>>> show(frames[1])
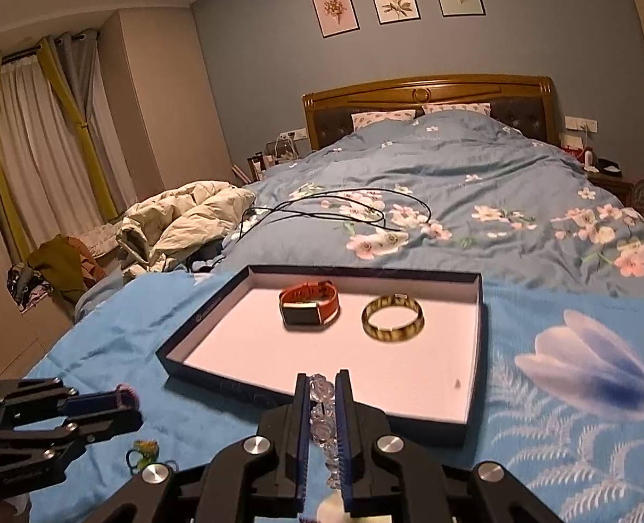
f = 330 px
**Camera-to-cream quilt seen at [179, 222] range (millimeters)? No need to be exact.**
~927 mm

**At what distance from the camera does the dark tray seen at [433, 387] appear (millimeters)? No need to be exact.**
~235 mm

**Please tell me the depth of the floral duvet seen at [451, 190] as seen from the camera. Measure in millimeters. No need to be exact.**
~993 mm

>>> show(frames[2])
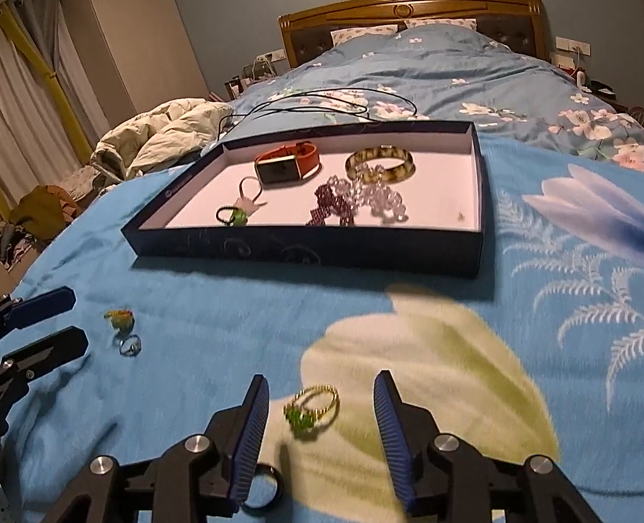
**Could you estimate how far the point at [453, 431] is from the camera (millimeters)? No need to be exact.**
~109 mm

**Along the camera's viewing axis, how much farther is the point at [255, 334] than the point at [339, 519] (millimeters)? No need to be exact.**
~83 mm

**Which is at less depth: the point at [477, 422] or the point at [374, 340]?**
the point at [477, 422]

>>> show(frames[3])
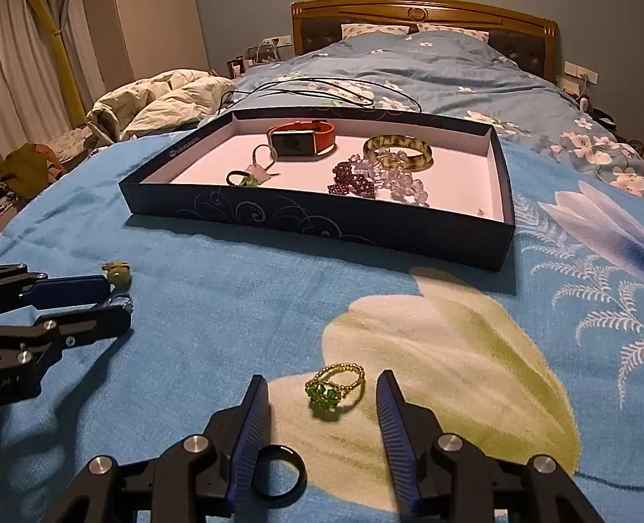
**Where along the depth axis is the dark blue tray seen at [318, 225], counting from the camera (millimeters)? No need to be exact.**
~193 mm

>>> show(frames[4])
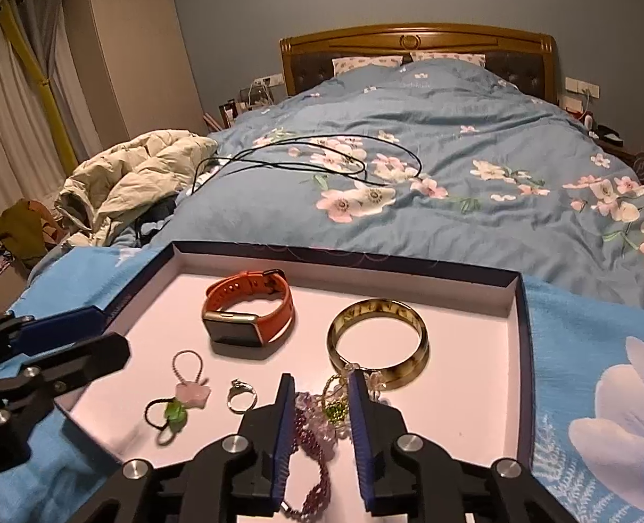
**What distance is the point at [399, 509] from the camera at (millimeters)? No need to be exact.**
~59 mm

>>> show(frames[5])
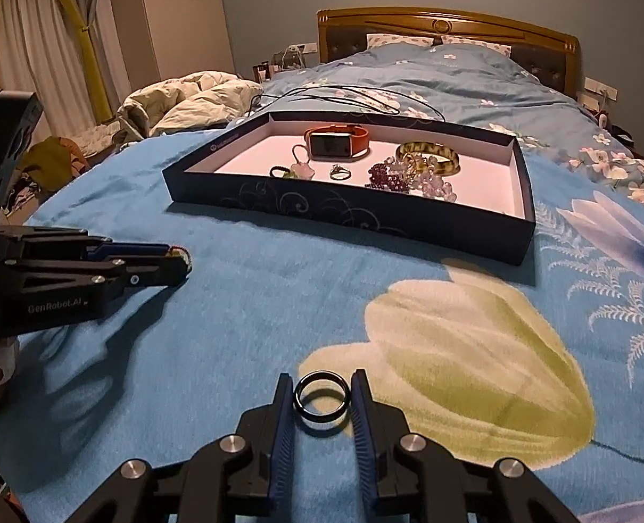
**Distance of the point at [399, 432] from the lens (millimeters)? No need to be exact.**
~75 mm

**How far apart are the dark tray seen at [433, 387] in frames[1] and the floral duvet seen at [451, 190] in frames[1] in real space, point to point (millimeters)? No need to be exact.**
~893 mm

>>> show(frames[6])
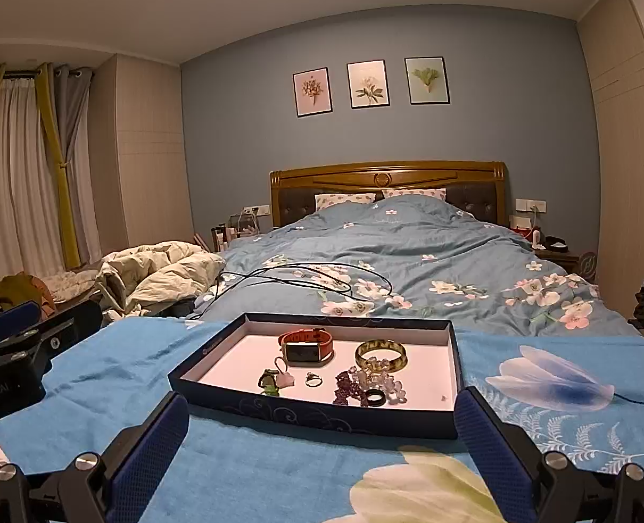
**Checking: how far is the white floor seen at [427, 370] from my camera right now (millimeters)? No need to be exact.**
~340 mm

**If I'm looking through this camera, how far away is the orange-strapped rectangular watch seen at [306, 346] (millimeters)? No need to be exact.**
~378 mm

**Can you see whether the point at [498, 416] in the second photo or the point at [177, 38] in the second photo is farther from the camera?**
the point at [177, 38] in the second photo

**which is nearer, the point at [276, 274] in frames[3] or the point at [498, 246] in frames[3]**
the point at [498, 246] in frames[3]

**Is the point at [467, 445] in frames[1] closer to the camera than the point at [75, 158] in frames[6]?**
yes

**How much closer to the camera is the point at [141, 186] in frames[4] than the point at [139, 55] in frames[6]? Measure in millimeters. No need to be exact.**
1433 mm

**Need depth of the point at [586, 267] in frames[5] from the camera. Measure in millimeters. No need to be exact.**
~170 mm

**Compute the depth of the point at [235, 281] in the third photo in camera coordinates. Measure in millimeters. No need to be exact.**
~178 mm

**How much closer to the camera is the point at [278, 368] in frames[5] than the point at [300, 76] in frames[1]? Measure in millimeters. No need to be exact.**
2182 mm

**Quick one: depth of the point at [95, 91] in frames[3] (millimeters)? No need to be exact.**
~1890 mm

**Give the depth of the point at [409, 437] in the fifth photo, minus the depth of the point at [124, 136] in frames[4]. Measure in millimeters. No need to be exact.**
-1945 mm

